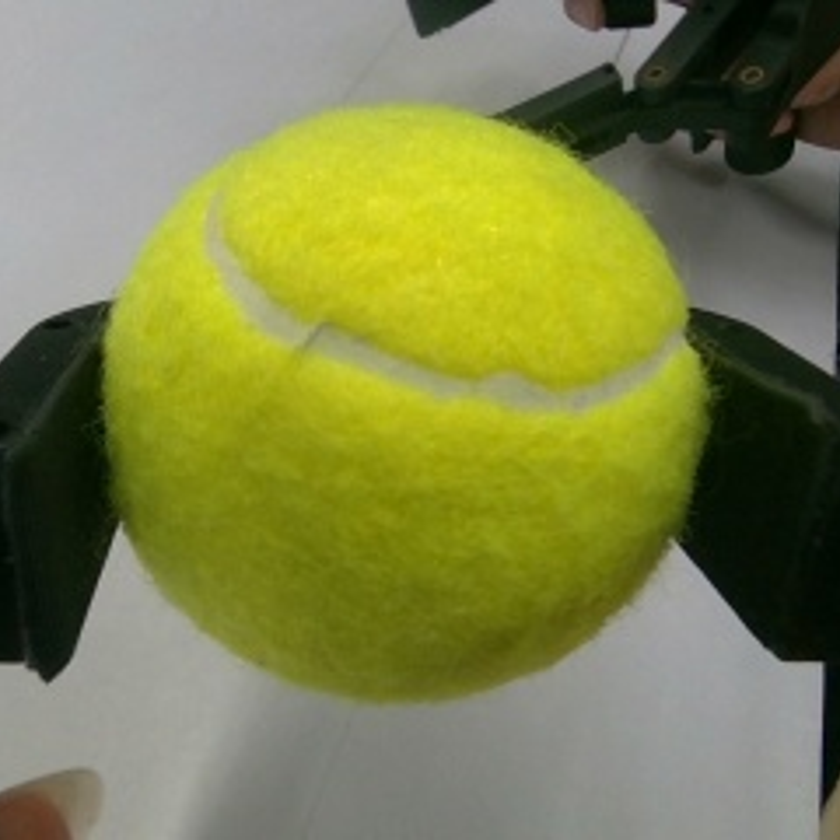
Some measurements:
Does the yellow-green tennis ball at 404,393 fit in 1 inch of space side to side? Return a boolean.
False
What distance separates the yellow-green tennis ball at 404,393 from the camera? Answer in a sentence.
Relative to the camera, the yellow-green tennis ball at 404,393 sits at a depth of 2.7 inches.
